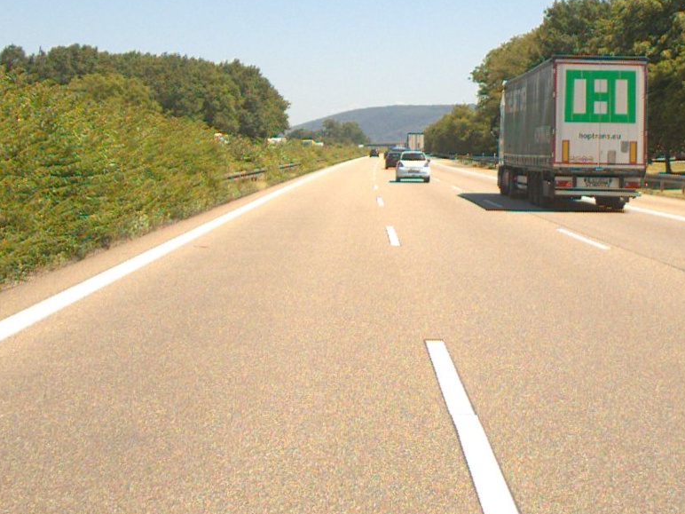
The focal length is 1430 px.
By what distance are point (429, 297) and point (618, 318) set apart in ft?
8.14

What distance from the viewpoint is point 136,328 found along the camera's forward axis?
41.0 feet

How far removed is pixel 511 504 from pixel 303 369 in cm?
400

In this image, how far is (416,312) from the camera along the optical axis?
545 inches

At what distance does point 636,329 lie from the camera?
12.6 metres

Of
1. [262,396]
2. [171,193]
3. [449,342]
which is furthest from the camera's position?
[171,193]

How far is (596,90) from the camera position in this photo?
1456 inches

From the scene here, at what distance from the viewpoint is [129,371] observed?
10112 millimetres

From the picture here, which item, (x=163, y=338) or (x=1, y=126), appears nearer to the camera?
(x=163, y=338)

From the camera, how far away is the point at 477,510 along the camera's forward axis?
6.21 metres

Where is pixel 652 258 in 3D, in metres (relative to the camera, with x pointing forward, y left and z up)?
(20.99, -4.57, -0.03)

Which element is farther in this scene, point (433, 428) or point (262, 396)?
point (262, 396)

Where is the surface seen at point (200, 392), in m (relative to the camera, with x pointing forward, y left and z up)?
(9.23, 0.89, -0.81)

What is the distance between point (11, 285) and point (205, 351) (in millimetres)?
5744

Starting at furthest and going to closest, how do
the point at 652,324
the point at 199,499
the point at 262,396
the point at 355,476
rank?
the point at 652,324
the point at 262,396
the point at 355,476
the point at 199,499

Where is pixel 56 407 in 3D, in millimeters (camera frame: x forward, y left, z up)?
(8774, 1704, -847)

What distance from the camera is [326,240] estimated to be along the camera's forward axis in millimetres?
24951

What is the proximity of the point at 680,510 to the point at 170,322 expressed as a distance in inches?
289

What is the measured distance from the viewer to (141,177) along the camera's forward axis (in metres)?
27.6

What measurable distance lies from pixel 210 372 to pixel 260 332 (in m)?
2.13

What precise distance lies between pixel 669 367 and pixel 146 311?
5509 mm

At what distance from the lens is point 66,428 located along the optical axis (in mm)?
8158

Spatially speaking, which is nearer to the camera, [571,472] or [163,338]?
[571,472]
